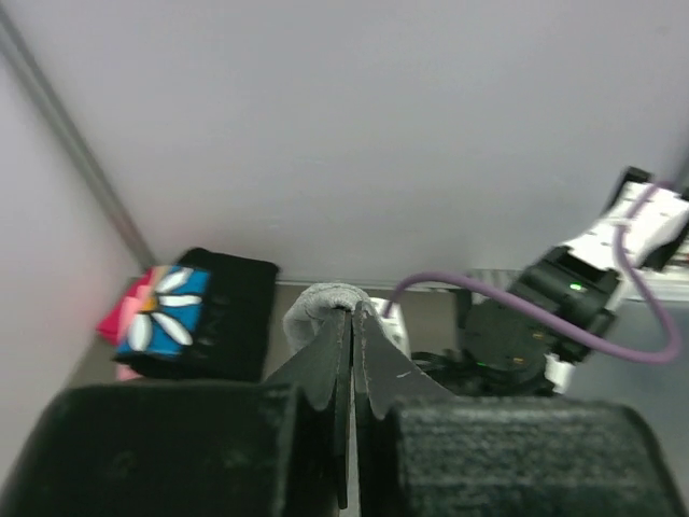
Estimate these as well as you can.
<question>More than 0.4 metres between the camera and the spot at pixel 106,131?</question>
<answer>Yes</answer>
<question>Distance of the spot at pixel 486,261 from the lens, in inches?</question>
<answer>33.4</answer>
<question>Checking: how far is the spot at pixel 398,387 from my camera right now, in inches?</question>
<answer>3.1</answer>
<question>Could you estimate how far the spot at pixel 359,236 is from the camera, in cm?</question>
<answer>83.8</answer>
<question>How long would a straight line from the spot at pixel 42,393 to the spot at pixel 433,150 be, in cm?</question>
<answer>78.0</answer>
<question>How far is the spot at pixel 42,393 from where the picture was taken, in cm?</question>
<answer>71.6</answer>
